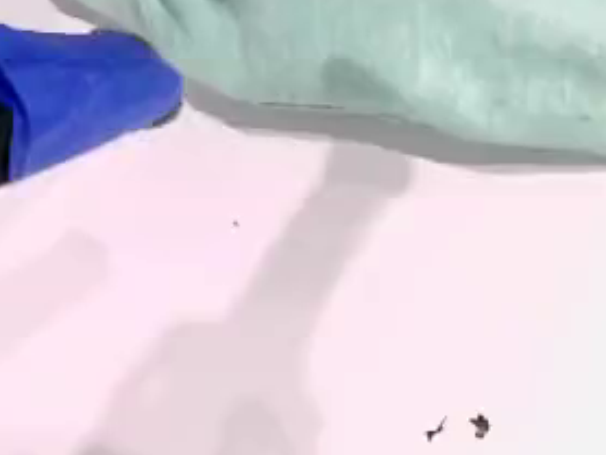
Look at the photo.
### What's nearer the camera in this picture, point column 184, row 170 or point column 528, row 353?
Point column 528, row 353

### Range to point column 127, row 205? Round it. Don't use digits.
Nineteen centimetres

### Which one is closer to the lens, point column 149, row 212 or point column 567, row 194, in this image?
Point column 567, row 194

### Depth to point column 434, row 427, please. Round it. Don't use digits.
Sixteen centimetres

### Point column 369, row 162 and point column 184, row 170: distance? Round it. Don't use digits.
Four centimetres

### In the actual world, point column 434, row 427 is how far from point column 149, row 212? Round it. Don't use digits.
Seven centimetres

